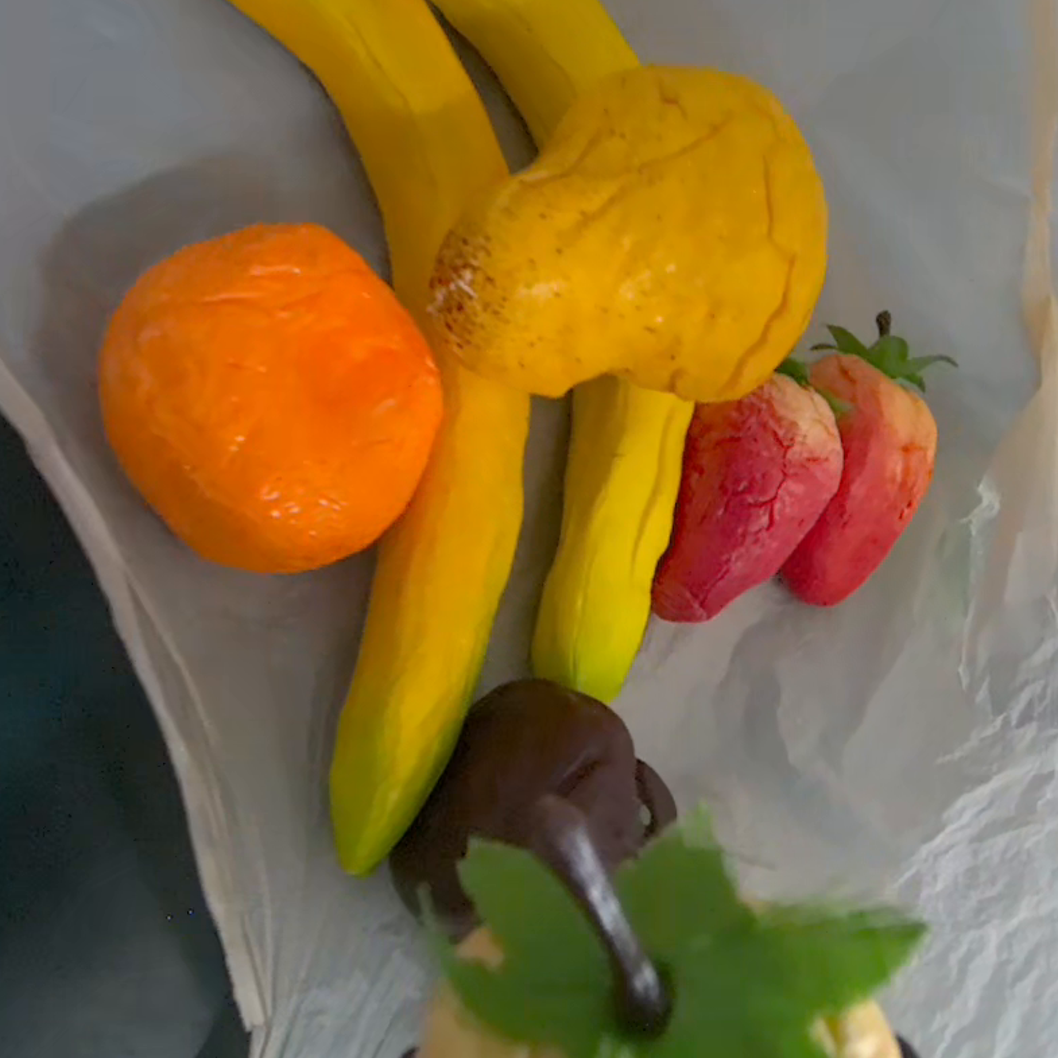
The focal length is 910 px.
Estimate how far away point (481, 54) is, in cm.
22.2
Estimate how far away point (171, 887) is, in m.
0.172
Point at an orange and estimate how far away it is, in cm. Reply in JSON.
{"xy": [263, 365], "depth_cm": 15.1}
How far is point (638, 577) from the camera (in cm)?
22.5
